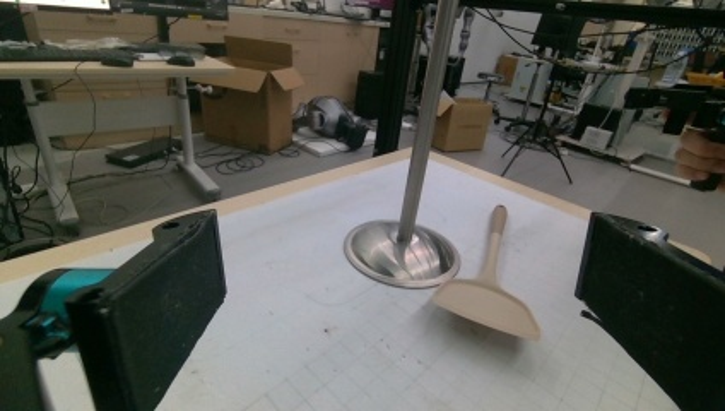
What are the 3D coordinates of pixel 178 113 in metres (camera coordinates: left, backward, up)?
(0.945, -1.895, 0.469)

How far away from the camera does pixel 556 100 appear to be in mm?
3723

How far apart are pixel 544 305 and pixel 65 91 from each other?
223.0 cm

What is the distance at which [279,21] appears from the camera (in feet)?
9.052

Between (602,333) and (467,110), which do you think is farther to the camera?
(467,110)

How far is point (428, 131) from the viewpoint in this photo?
0.403 meters

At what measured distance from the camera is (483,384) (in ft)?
1.035

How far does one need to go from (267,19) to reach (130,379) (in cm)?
304.0

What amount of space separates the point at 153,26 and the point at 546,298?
2.596m

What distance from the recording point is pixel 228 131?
8.244 ft

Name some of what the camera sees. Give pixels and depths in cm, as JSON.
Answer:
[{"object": "spatula", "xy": [484, 297], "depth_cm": 38.8}]

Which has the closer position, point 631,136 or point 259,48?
point 259,48

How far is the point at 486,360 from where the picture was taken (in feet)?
1.113

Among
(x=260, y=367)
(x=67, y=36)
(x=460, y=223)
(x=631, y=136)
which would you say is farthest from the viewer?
(x=631, y=136)

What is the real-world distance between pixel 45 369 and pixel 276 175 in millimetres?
1925

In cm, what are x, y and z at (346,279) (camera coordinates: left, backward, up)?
(1.9, -41.8, -8.4)

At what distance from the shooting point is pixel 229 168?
2198mm

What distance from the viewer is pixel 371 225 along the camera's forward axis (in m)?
0.520
